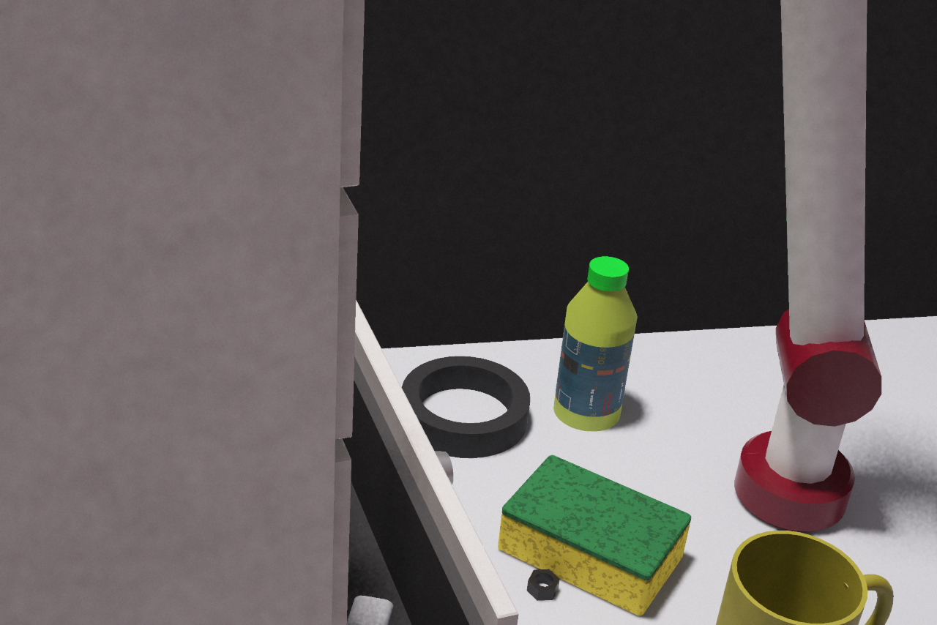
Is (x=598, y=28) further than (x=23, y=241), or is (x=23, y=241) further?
(x=598, y=28)

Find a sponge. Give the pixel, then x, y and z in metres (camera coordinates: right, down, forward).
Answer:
(594,533), at (0.086, 0.151, 0.866)

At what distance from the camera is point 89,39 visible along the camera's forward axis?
425 mm

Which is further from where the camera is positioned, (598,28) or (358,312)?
(598,28)

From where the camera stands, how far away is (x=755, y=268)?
53.49 inches

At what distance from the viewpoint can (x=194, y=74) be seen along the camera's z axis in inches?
17.49

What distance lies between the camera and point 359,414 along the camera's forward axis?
88.2 centimetres

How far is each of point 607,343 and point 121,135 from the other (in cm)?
58.4

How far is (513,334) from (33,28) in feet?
3.117

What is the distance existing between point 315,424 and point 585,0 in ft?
2.320

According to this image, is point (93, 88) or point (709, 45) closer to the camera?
point (93, 88)

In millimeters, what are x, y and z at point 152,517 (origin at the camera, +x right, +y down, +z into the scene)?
(-135, 88, 545)

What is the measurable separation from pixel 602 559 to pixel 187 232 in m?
0.465

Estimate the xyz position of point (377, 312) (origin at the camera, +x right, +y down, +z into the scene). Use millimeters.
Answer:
(-92, 0, 1290)

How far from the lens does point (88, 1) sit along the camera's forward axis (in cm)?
41.8

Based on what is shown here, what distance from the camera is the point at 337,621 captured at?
2.095ft

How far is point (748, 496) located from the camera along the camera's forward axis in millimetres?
949

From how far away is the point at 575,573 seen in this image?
2.857 ft
